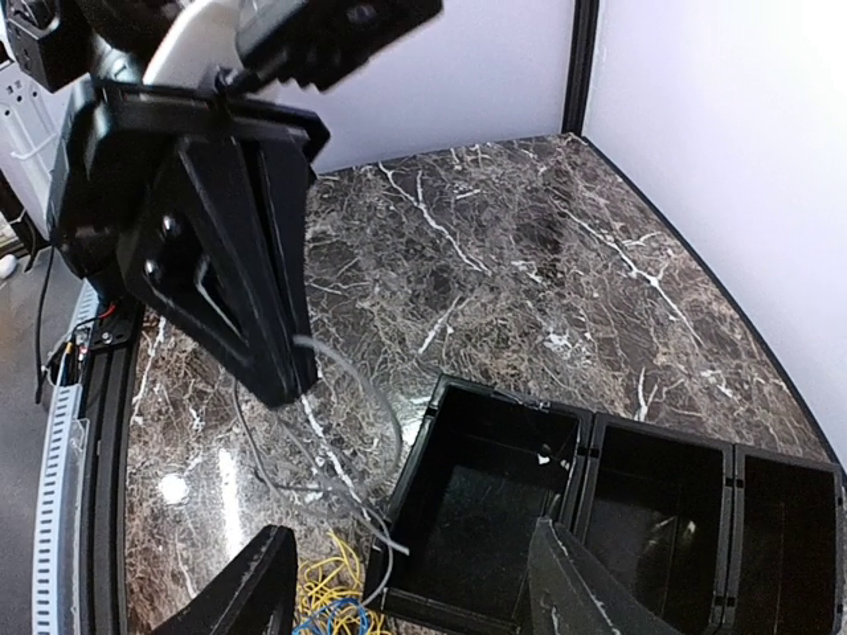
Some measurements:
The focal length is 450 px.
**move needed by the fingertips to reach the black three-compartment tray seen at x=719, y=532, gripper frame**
21 cm to the right, 15 cm down, 9 cm forward.

